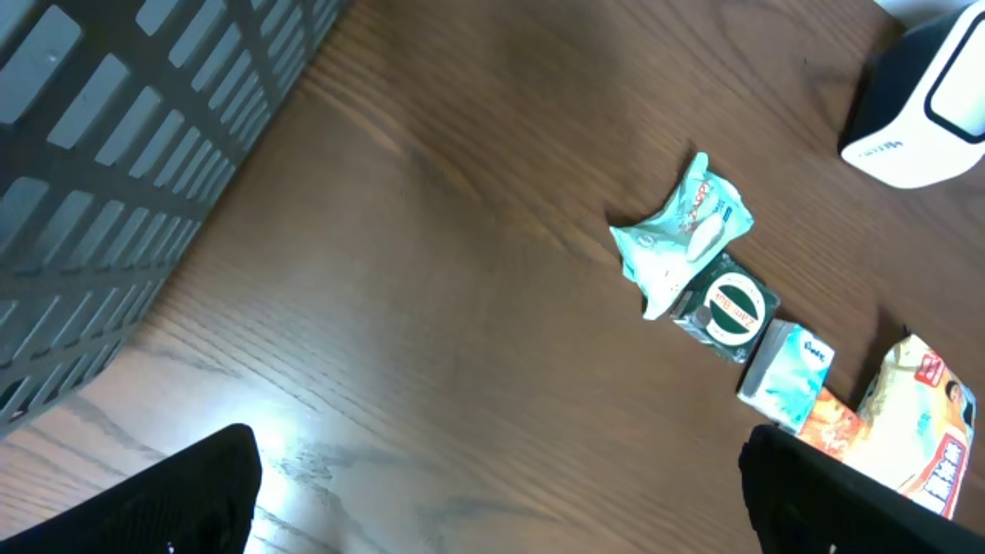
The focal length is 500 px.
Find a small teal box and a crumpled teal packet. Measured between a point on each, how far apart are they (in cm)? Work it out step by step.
Small teal box: at (788, 374), depth ≈ 38.8 cm
Crumpled teal packet: at (681, 236), depth ≈ 36.8 cm
Gap in the image plane ≈ 14.1 cm
Depth gap = 38.8 − 36.8 = 2.0 cm
Straight-line distance = √(gap in the image plane² + depth gap²) = √(14.1² + 2.0²) = 14.2 cm
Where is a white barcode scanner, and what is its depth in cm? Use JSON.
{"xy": [922, 108], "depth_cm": 37.8}
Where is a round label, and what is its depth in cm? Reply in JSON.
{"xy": [731, 310], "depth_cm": 38.4}
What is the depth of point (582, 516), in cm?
38.2
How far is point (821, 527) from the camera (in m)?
0.07
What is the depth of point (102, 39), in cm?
13.2
